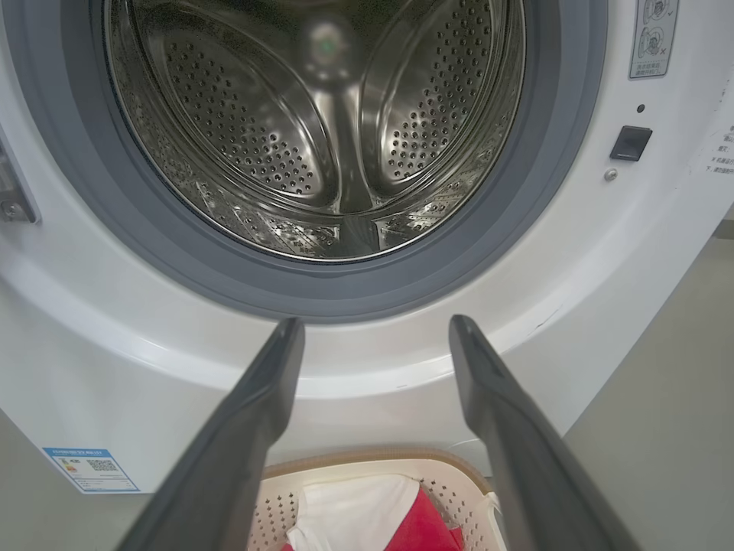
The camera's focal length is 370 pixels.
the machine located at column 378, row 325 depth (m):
0.358
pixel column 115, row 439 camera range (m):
0.370
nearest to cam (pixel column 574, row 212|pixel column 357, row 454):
pixel column 574, row 212
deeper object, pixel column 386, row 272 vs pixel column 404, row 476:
pixel column 404, row 476
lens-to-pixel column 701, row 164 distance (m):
0.243
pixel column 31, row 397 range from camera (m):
0.325
